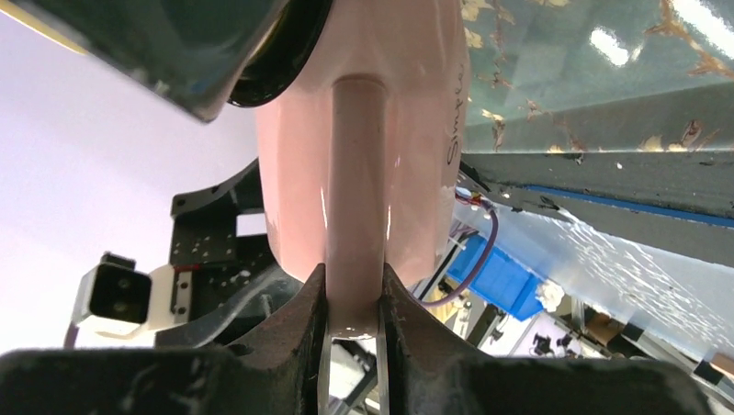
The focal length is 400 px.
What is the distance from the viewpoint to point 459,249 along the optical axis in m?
0.88

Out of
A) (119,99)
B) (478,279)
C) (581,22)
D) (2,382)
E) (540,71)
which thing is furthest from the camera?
(478,279)

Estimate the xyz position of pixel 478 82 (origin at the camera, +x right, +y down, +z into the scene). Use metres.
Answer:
(0.058, -0.066, 0.208)

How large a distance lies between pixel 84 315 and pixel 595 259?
1.467 ft

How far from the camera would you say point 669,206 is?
0.680ft

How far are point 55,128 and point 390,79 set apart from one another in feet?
2.45

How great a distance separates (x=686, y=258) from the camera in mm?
248

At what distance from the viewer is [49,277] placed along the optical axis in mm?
686

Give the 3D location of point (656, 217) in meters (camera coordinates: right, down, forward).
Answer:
(0.161, 0.005, 0.218)

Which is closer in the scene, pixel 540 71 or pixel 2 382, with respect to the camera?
pixel 2 382

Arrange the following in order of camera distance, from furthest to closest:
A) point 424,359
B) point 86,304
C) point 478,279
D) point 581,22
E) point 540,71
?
point 478,279
point 86,304
point 540,71
point 581,22
point 424,359

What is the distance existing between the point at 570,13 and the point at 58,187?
31.49 inches

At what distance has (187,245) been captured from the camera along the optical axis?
1.013 feet

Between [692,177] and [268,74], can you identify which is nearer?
[268,74]

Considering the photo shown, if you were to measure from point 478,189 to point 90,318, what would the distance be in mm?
363

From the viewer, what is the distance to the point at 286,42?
0.11 meters

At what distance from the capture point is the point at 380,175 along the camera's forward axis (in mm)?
129

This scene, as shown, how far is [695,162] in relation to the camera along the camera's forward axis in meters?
0.16

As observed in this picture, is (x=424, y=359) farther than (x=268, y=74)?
No

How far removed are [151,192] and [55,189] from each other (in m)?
0.15

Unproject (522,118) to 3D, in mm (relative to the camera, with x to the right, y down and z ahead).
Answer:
(84, -48, 214)

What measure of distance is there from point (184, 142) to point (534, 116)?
64.6cm

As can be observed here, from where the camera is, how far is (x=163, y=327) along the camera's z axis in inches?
11.23
